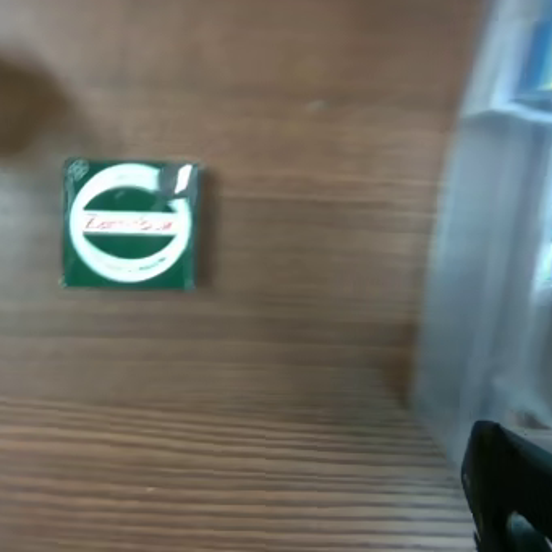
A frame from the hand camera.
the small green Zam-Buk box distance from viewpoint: 25cm
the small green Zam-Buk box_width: 6cm
